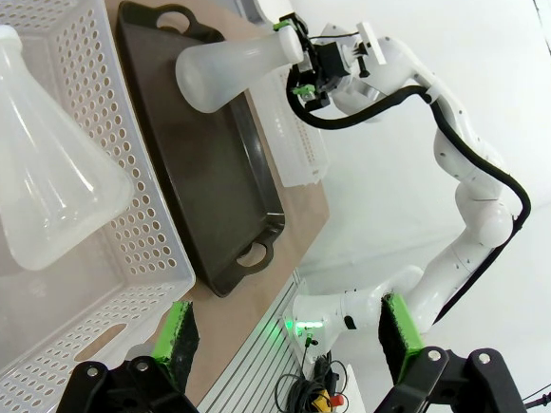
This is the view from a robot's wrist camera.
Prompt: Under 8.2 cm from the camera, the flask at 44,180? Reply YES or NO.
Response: NO

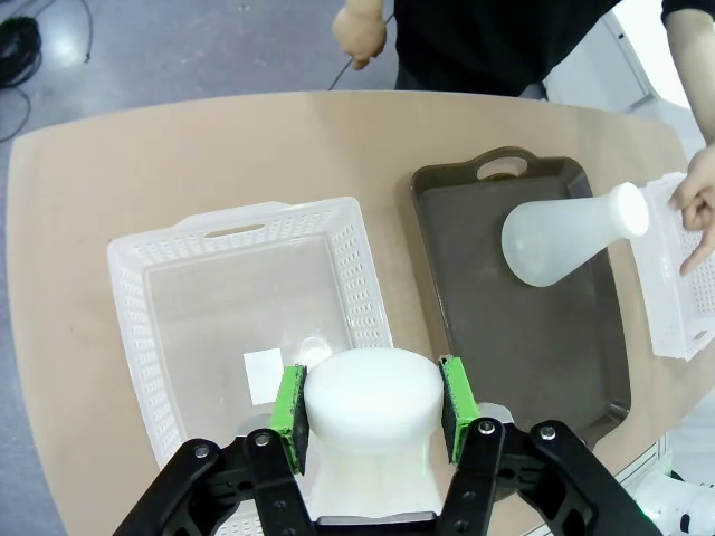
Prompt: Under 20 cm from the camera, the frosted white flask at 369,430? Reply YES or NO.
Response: YES

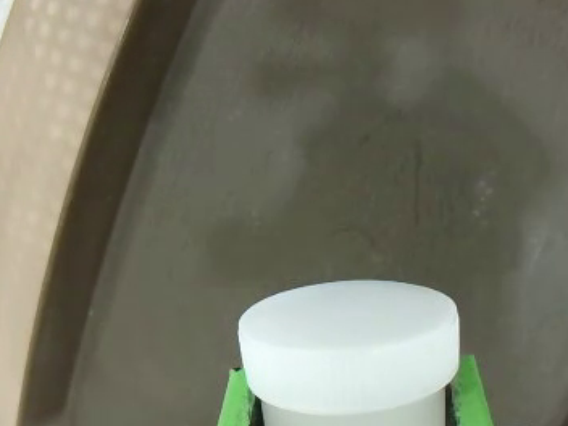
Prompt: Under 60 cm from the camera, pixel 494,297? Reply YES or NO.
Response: YES

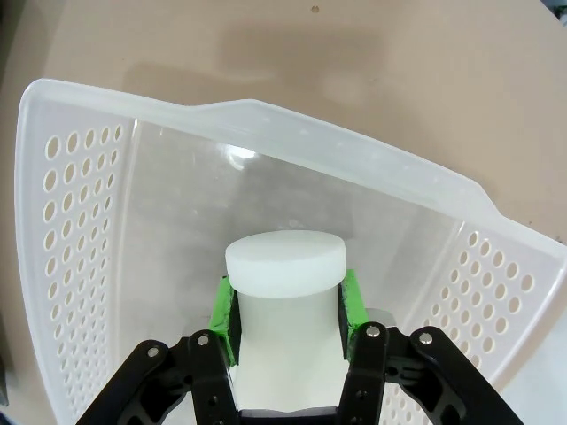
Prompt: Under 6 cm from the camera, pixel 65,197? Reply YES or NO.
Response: NO

